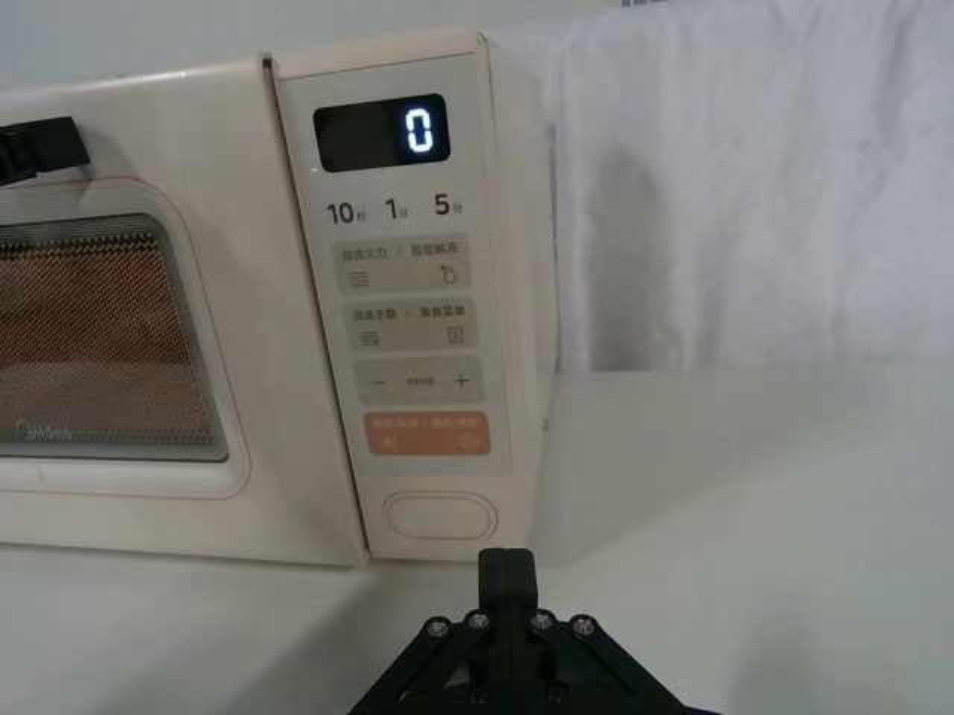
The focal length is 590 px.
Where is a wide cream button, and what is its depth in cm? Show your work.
Location: (438, 517)
Edges: (383, 515), (497, 515)
Size in the image = 497 - 383 = 114 px
True size ≈ 5.7 cm
Distance from the camera = focal length · true size / size in the image = 590 · 5.7 / 114 = 29.5 cm
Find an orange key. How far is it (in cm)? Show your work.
Location: (427, 435)
Edges: (365, 434), (488, 434)
Size in the image = 488 - 365 = 123 px
True size ≈ 5.8 cm
Distance from the camera = focal length · true size / size in the image = 590 · 5.8 / 123 = 27.8 cm
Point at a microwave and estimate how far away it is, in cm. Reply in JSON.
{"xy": [425, 313], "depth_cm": 24.8}
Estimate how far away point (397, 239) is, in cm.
23.8
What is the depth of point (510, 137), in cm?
27.0
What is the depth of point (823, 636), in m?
0.253
